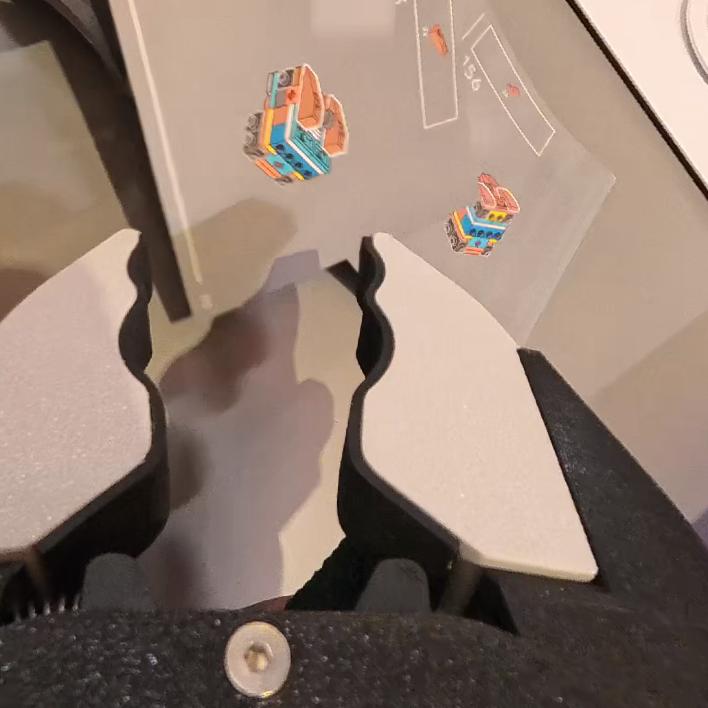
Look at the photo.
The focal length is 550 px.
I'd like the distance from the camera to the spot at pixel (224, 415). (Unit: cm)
Around 17.6 centimetres
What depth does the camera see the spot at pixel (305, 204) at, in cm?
Around 17.1 centimetres
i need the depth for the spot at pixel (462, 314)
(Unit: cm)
Around 10.5 centimetres
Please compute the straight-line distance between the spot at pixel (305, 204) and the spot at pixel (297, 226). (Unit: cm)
Around 0.8 centimetres
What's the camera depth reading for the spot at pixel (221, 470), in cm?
Around 17.4 centimetres
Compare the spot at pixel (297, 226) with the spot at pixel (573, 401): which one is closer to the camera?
The spot at pixel (573, 401)
